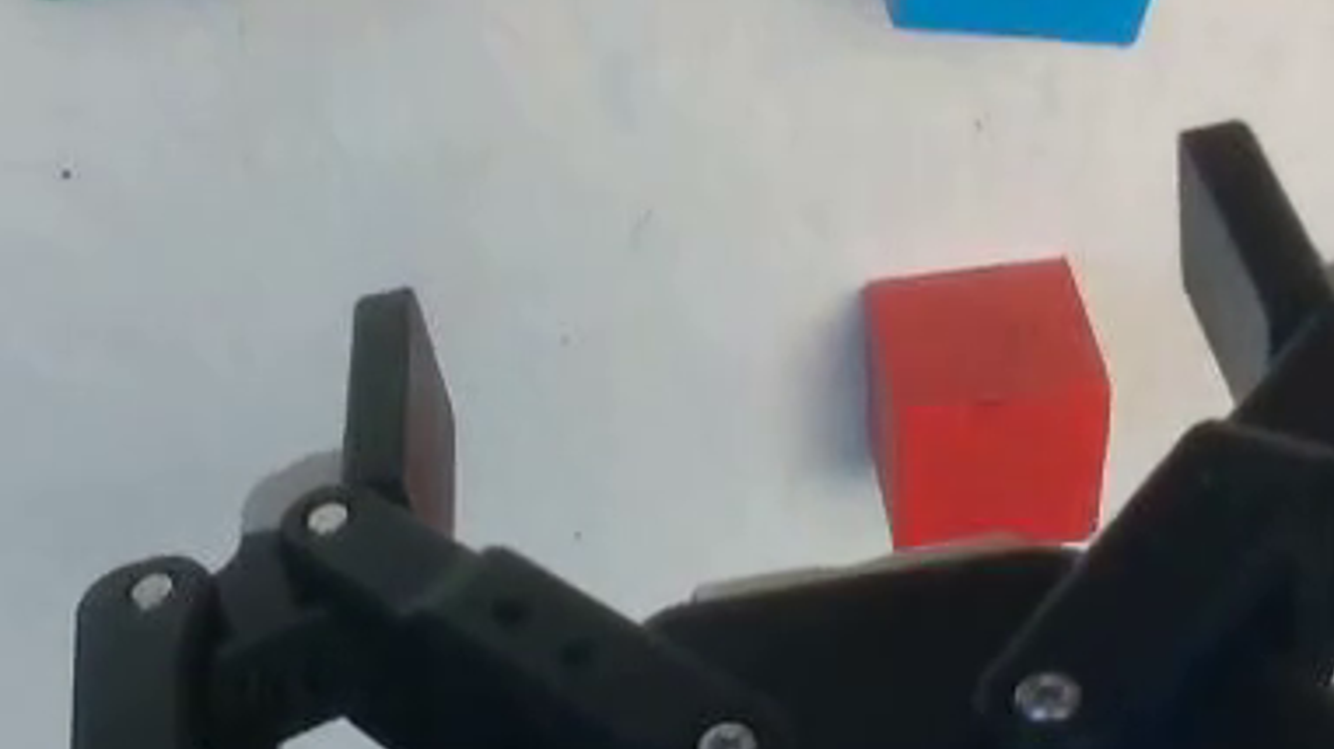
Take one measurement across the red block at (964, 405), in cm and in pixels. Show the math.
Real size: about 5.3 cm
Endpoints: (874, 410), (1108, 398)
Apparent size = sqrt((1108 - 874)^2 + (410 - 398)^2) = 234 px
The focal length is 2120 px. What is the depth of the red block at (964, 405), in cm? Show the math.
Depth = focal length * real size / apparent size = 2120 * 5.3 / 234 = 48.0 cm
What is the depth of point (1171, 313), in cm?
53.3
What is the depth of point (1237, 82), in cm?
48.9
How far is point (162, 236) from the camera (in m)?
0.516
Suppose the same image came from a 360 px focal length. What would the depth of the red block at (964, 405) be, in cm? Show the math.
Depth = focal length * real size / apparent size = 360 * 5.3 / 234 = 8.2 cm
